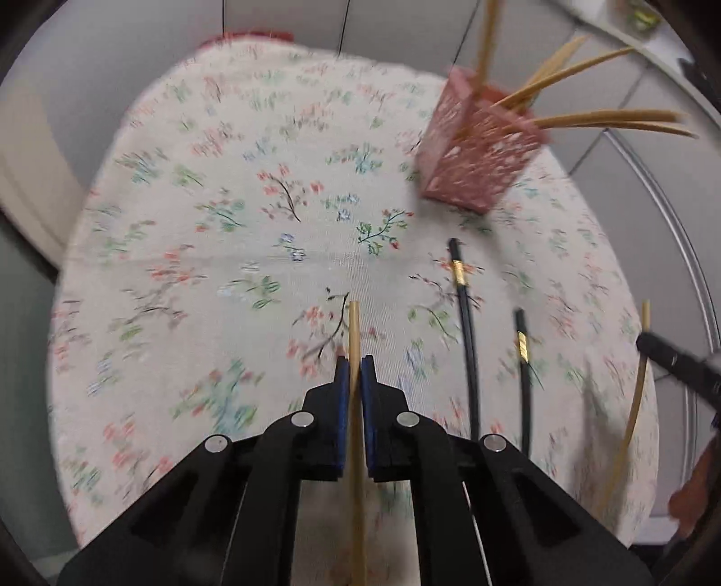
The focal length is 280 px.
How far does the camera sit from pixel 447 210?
0.217m

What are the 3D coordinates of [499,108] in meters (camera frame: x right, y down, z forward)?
(0.092, -0.122, 0.131)

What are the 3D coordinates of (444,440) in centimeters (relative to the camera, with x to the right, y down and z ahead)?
(2.4, 3.8, 6.5)

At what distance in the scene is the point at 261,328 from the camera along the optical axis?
0.500 feet

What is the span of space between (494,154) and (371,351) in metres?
0.164

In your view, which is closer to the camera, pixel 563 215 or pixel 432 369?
pixel 432 369

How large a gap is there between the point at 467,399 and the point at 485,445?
0.101 metres

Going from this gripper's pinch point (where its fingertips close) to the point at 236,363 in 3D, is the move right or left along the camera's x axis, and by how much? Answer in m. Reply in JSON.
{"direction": "left", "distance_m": 0.066}

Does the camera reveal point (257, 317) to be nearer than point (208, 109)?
Yes

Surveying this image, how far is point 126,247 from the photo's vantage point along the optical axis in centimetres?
15.0

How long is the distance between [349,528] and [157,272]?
195mm

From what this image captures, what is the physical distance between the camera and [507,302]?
0.623ft

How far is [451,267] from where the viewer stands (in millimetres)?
193

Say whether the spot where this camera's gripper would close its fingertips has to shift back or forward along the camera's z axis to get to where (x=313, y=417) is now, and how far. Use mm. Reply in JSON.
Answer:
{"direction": "back", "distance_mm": 55}

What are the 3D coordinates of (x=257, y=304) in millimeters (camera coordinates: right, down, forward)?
(-58, 4, 157)

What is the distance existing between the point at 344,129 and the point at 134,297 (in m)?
0.236

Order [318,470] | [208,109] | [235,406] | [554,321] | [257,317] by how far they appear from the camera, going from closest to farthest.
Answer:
[318,470], [235,406], [257,317], [554,321], [208,109]

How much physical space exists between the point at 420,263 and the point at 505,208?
13.2cm

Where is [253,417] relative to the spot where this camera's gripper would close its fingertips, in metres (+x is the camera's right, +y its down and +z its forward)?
(-0.054, 0.028, 0.000)

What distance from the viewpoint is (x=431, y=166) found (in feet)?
0.648

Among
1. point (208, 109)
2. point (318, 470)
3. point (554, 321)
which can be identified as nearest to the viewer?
point (318, 470)

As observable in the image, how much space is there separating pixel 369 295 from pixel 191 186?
16.4 centimetres

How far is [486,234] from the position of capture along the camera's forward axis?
0.216 meters

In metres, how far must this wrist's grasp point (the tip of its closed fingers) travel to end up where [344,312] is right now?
0.044

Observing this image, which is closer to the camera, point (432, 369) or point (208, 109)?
point (432, 369)

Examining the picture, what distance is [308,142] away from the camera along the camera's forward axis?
0.221m

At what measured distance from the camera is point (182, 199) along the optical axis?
17.4cm
